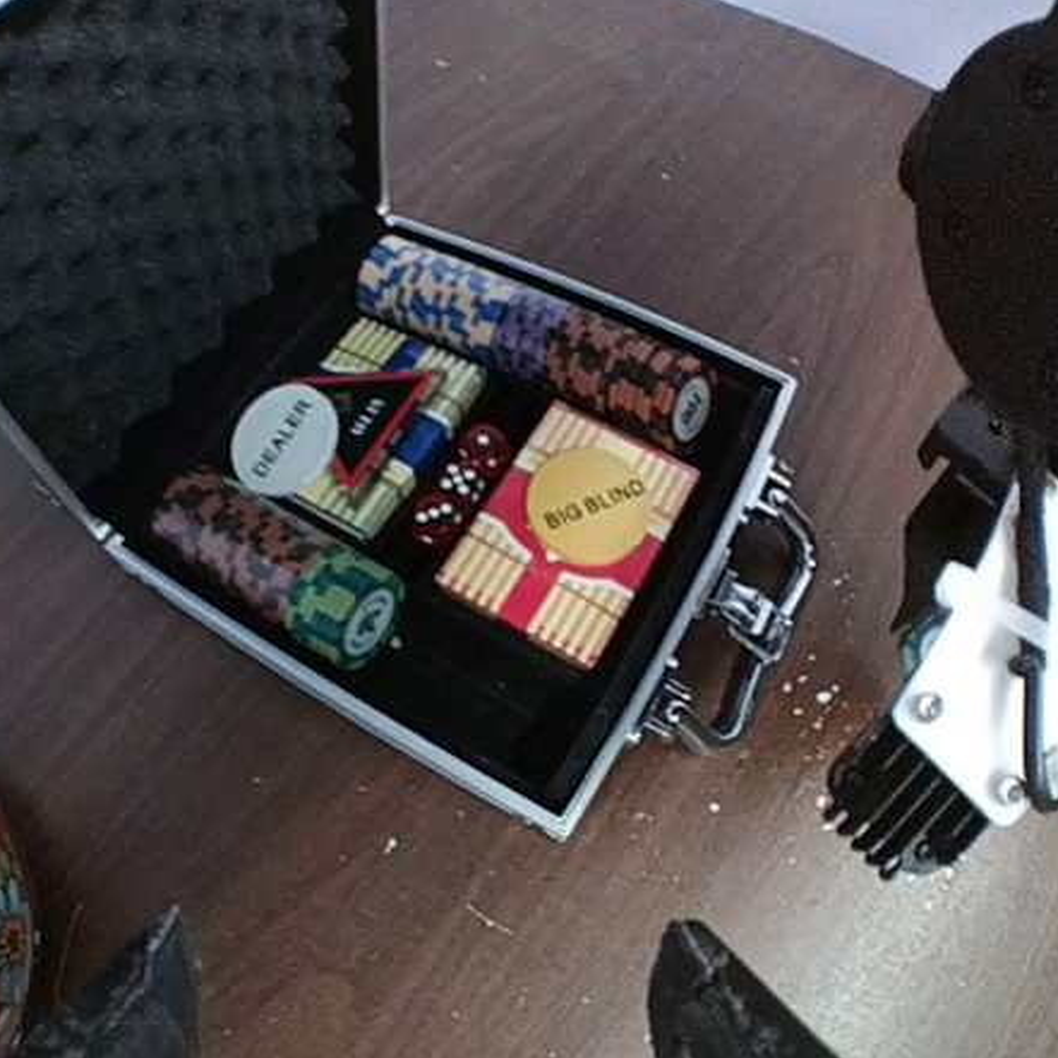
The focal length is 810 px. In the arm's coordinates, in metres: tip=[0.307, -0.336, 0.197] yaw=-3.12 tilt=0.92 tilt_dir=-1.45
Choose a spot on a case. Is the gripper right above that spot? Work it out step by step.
Case: at (97, 166)
Spot straight below the gripper: (489, 954)
Gap right in the picture ≈ -0.101 m
Gap up in the picture ≈ 0.203 m
Picture right, in the arm's axes = (cos(yaw), sin(yaw)) = (cos(-3.12), sin(-3.12)) = (-1.000, -0.022)
Picture up, in the arm's axes = (-sin(yaw), cos(yaw)) = (0.022, -1.000)
Move = gap right × picture right + gap up × picture up = -0.101 × (-1.000, -0.022) + 0.203 × (0.022, -1.000) = (0.105, -0.201) m
Goal = tip + move = (0.307, -0.336) + (0.105, -0.201) = (0.412, -0.537) m
Length of the move = √(0.105² + (-0.201)²) = 0.227 m
Lined up (within 0.02 m)? 0.227 ≥ 0.02, so no
